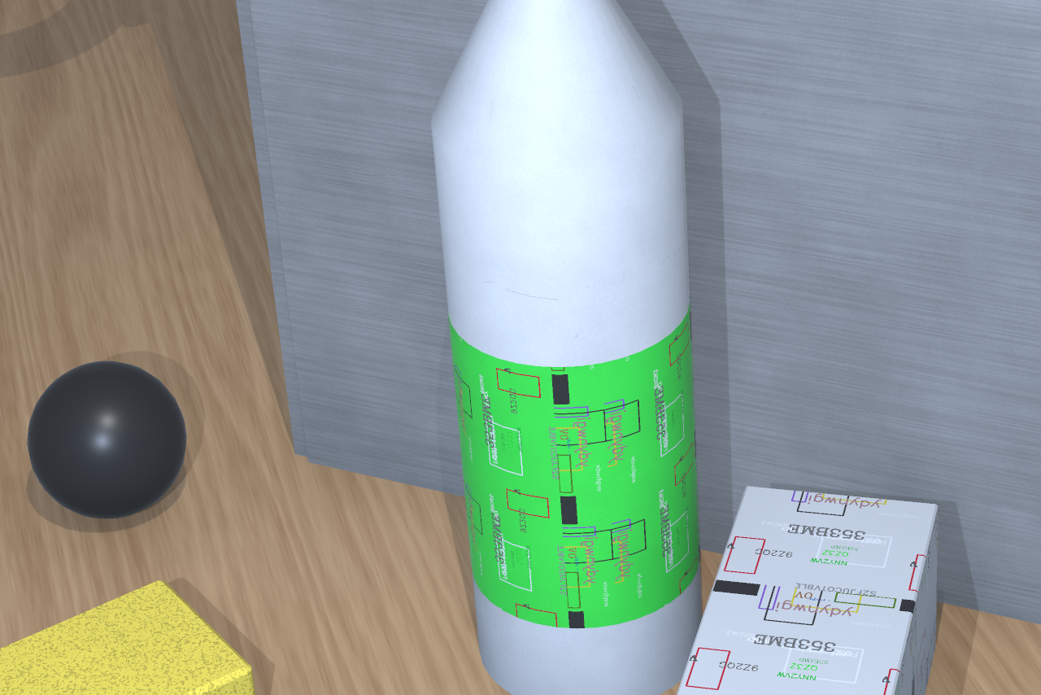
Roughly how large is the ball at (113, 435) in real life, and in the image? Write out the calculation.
True size: about 6.6 cm
Endpoints: (36, 475), (177, 404)
Apparent size = sqrt((177 - 36)^2 + (475 - 404)^2) = 158 px
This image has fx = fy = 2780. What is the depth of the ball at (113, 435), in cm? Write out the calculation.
Distance = focal length * true size / apparent size = 2780 * 6.6 / 158 = 116.1 cm
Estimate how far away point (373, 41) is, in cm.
108.0
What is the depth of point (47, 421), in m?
1.152
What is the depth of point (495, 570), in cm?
103.9
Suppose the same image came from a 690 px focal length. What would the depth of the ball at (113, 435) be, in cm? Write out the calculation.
Distance = focal length * true size / apparent size = 690 * 6.6 / 158 = 28.8 cm
